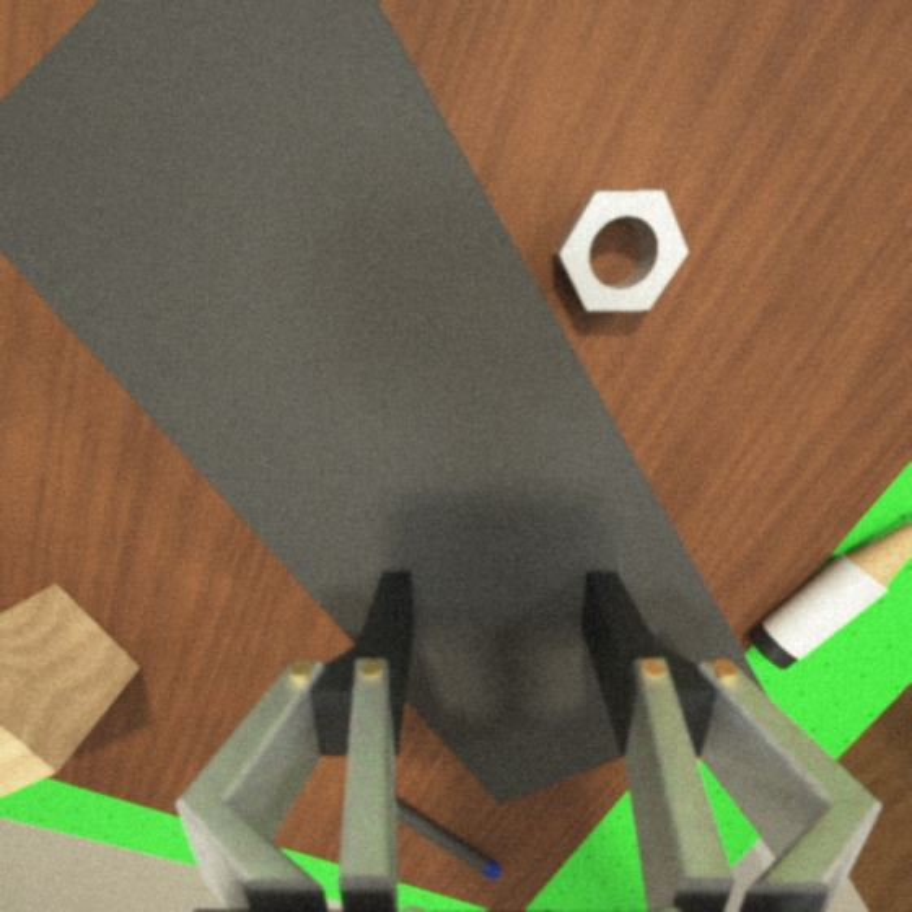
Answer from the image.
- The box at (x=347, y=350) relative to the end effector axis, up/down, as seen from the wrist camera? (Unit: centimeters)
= up by 7.1
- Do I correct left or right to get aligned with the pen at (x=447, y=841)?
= left
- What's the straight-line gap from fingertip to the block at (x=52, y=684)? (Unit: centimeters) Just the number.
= 18.7
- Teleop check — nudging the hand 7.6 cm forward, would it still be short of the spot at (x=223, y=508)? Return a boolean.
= false
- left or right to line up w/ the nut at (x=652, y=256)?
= right
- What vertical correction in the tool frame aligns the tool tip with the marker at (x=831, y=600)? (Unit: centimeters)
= down by 3.1
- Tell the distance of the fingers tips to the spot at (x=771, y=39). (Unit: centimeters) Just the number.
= 17.5
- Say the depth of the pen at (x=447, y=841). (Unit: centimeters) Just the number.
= 27.0
